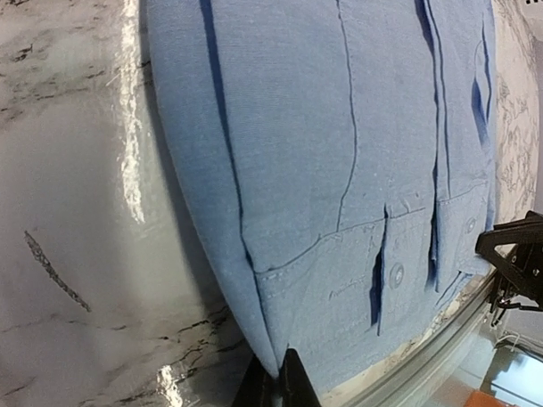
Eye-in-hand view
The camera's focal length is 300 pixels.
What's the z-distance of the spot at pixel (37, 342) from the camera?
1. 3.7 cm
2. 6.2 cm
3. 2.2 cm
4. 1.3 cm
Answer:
2
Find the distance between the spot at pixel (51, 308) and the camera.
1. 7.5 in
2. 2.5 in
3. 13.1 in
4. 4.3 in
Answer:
2
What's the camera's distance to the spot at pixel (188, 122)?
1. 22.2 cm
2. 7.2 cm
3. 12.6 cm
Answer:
2
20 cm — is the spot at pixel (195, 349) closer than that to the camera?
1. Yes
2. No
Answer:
1
